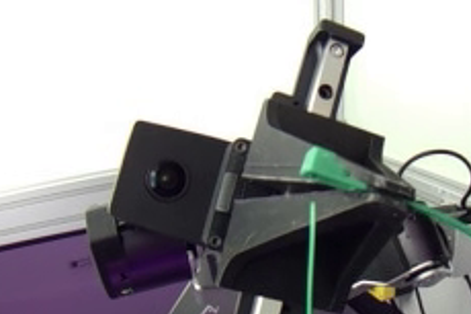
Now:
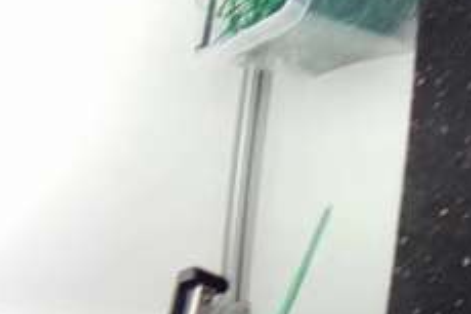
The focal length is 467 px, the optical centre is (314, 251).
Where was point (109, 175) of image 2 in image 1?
[193, 12]
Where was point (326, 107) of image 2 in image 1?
out of view
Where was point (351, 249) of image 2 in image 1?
[448, 41]
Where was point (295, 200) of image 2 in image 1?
[384, 9]
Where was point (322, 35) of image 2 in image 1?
out of view
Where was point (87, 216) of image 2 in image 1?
[176, 53]
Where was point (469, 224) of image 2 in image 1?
out of view
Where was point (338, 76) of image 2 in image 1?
out of view
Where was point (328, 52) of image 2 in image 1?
out of view
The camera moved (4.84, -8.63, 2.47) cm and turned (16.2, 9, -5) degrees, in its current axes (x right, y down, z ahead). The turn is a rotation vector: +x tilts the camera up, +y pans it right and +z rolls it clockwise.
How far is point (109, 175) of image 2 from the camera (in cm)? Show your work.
Same point in image 1: (193, 12)
Lens distortion: too large to triangulate
Estimated depth ≈ 67.1 cm
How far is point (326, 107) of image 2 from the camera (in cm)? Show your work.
Same point in image 1: out of view, so can't triangulate
Estimated depth ≈ 60.9 cm
